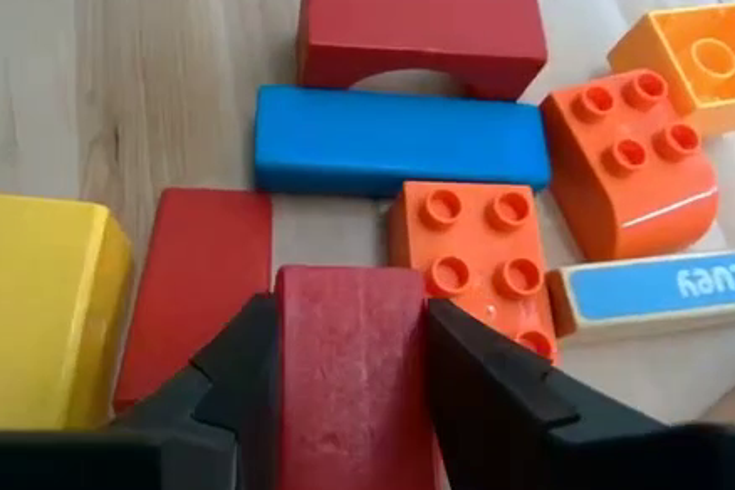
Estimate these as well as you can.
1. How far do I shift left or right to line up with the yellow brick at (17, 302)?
Approximately 6.2 centimetres to the left.
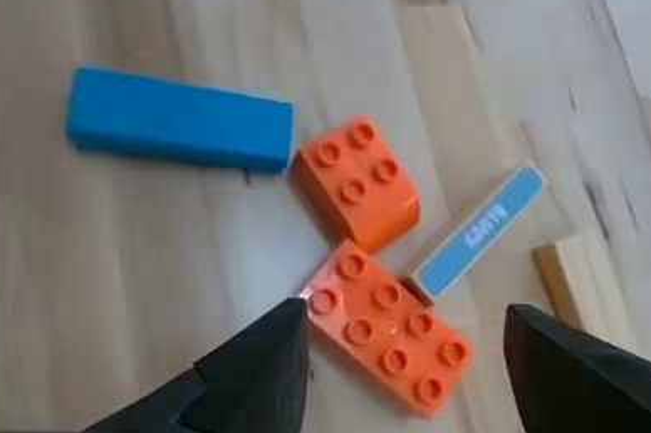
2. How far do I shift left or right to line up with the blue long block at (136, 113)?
Approximately 8.7 centimetres to the left.
